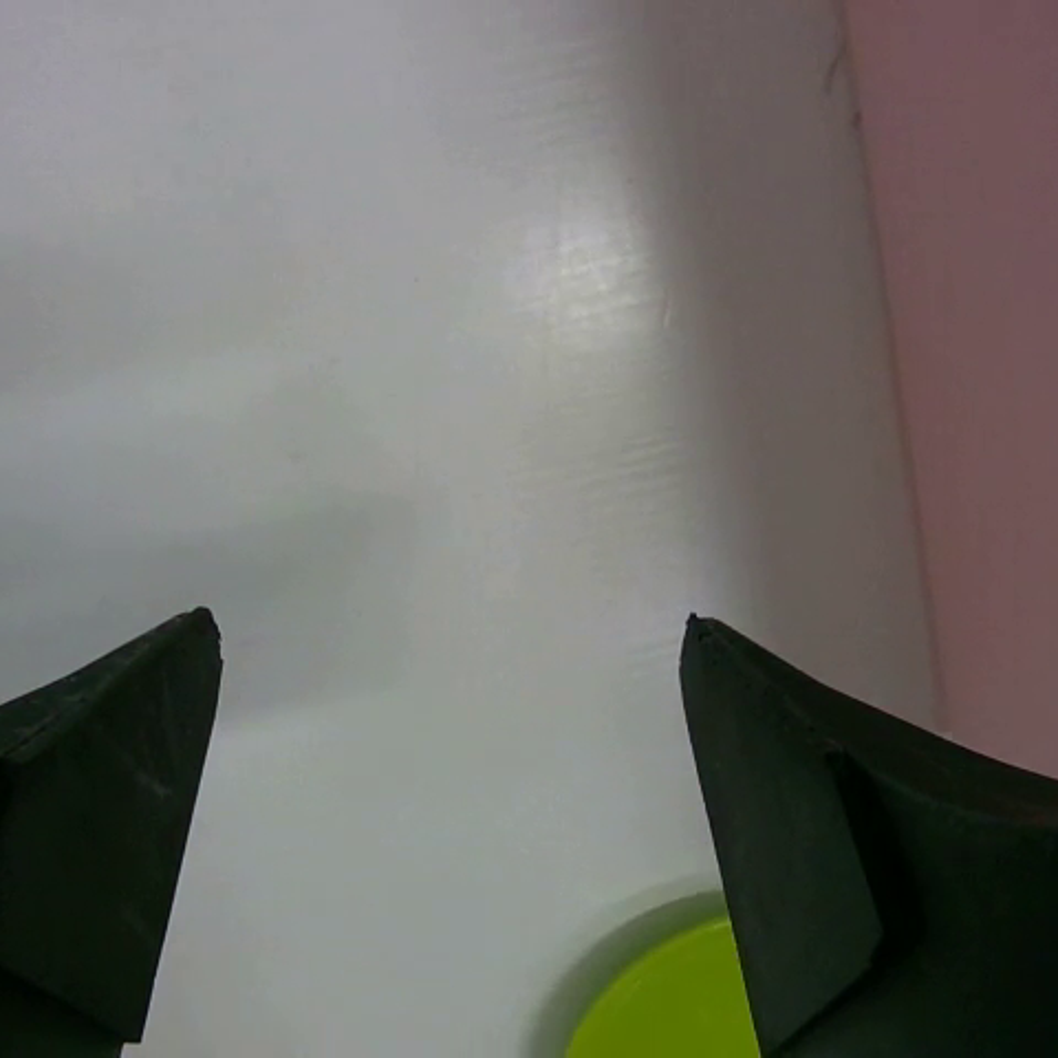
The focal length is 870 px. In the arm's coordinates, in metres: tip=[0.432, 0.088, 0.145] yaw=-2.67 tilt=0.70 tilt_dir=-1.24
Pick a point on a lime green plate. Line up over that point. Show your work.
Lime green plate: pixel (677, 1003)
Spot straight below the gripper: (421, 514)
Offset right in the image ≈ 0.092 m
Offset up in the image ≈ -0.189 m
Image right, in the arm's axes = (cos(yaw), sin(yaw)) = (cos(-2.67), sin(-2.67)) = (-0.891, -0.454)
Image up, in the arm's axes = (-sin(yaw), cos(yaw)) = (0.454, -0.891)
Move = offset right × image right + offset up × image up = 0.092 × (-0.891, -0.454) + (-0.189) × (0.454, -0.891) = (-0.168, 0.127) m
Goal = tip + move = (0.432, 0.088) + (-0.168, 0.127) = (0.264, 0.215) m
Distance to move = √((-0.168)² + 0.127²) = 0.211 m
Already lined up (within 0.02 m)? 0.211 ≥ 0.02, so no
